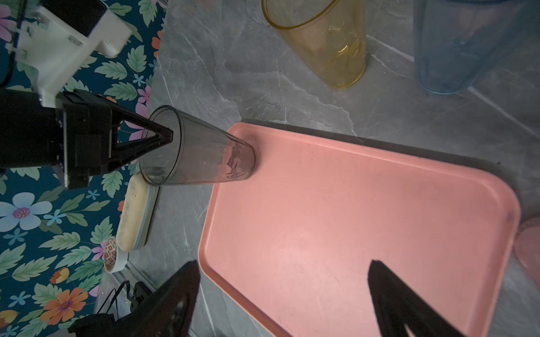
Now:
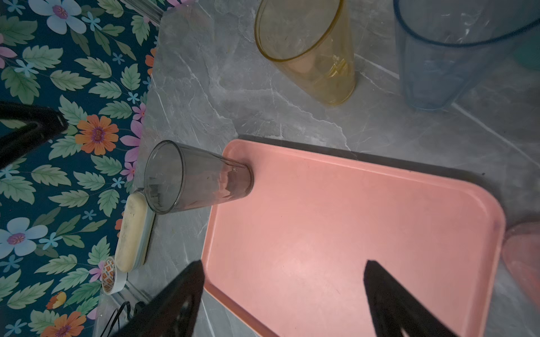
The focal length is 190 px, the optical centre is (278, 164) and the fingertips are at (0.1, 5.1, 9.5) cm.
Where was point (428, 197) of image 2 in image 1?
[437, 186]
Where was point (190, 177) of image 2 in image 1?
[190, 146]
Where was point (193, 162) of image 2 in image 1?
[193, 130]
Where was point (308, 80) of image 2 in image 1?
[317, 57]
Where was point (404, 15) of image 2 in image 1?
out of view
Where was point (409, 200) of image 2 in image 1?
[416, 188]
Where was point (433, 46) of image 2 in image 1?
[459, 5]
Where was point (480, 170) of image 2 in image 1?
[495, 158]
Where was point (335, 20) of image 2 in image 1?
out of view
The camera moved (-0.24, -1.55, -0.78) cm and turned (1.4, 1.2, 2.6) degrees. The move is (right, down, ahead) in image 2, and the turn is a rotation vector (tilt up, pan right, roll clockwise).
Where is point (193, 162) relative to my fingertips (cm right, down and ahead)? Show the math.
Same point in image 1: (193, 130)
Lens distortion: small, but non-square pixels can throw off triangulation
Estimated depth ≈ 22.2 cm
Right of the camera = (x - centre x) × depth / focal length = (193 - 278) × 22.2 / 190 = -9.9 cm
Down from the camera = (y - centre y) × depth / focal length = (162 - 164) × 22.2 / 190 = -0.2 cm
Offset = (right, down, depth) - fingertips = (-9.9, -0.2, 22.2) - (0.1, 5.1, 9.5) = (-10.0, -5.3, 12.7) cm
If I closed now, would that point be between the fingertips? no
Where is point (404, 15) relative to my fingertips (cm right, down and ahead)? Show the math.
Same point in image 1: out of view, so can't triangulate
Estimated depth ≈ 12.5 cm
Right of the camera ≈ 8.3 cm
Down from the camera ≈ -9.2 cm
Offset = (right, down, depth) - fingertips = (8.3, -9.2, 12.5) - (0.1, 5.1, 9.5) = (8.2, -14.3, 3.0) cm
If I closed now, would that point be between the fingertips? no
